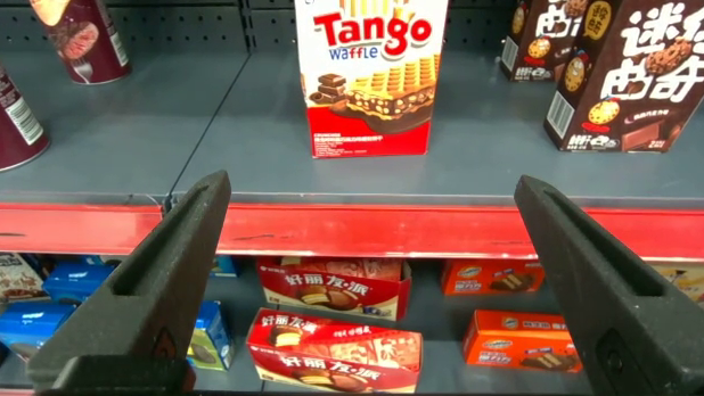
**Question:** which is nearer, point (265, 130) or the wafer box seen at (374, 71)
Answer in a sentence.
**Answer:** Between point (265, 130) and the wafer box seen at (374, 71), the one closer to the camera is the wafer box seen at (374, 71).

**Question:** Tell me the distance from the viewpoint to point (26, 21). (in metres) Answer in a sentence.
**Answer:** From the lens, point (26, 21) is about 0.47 metres away.

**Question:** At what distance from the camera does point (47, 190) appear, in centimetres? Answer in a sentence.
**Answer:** In camera coordinates, point (47, 190) has a depth of 30 centimetres.

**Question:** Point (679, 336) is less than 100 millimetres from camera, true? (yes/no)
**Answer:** yes

